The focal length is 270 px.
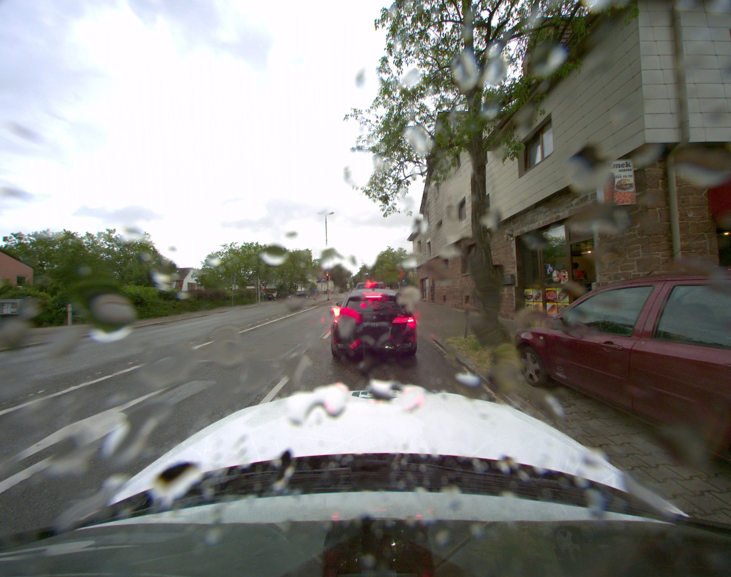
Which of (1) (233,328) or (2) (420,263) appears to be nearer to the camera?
(1) (233,328)

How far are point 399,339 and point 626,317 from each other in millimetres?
3482

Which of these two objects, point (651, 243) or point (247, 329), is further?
point (247, 329)

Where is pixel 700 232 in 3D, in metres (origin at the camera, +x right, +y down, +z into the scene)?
(6.37, -1.04, 5.28)

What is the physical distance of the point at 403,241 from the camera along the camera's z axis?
35.0 meters

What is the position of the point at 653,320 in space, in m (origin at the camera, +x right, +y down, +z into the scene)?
(2.42, 0.29, 2.33)

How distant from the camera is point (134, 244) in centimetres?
5329

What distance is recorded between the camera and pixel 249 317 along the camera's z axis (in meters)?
15.1

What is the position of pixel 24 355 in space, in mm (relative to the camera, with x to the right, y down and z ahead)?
(-9650, 1879, 7635)

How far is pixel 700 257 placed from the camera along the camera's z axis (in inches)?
208

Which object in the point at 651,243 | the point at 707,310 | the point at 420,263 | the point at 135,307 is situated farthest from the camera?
the point at 420,263

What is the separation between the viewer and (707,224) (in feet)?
17.3

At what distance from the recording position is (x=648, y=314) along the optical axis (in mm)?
2317

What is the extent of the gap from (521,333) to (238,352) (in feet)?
20.0

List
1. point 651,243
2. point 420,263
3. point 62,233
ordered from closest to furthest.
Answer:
point 651,243 → point 420,263 → point 62,233

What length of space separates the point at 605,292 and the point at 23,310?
2613 cm

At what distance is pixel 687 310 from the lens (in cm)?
226

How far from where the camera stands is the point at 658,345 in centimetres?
219

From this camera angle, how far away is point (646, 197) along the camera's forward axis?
5.30m

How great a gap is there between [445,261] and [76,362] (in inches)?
699

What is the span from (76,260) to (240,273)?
21019 millimetres

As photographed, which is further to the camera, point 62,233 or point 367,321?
point 62,233

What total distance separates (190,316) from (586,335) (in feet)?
70.2
